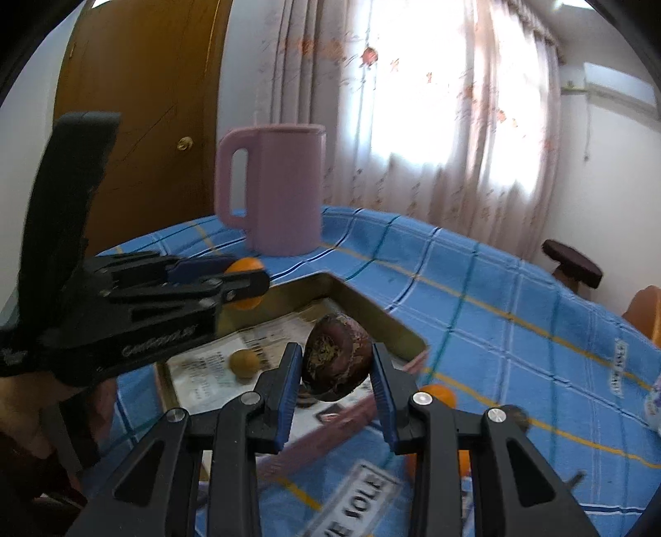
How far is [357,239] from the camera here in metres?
0.45

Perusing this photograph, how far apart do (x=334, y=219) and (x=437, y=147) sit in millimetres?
997

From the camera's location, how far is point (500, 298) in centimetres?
31.1

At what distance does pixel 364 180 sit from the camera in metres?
1.04

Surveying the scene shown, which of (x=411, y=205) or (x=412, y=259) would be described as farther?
(x=411, y=205)

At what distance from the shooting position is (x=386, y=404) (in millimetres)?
79

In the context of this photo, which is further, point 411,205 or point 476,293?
point 411,205

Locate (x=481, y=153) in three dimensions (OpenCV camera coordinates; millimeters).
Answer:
(868, -767, 1153)

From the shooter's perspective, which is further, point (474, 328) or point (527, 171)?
point (527, 171)

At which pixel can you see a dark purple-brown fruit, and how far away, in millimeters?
[337, 357], 105 millimeters

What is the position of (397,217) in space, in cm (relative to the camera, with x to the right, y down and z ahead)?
(11.8, -12.2, 44.3)

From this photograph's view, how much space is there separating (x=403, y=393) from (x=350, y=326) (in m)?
0.04

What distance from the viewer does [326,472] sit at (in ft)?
0.46

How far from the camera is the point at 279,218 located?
15.19 inches

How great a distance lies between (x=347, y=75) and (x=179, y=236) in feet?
3.07

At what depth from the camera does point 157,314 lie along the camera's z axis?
85 millimetres

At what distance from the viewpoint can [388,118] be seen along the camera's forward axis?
0.93 meters

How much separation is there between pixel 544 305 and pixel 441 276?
0.17 metres
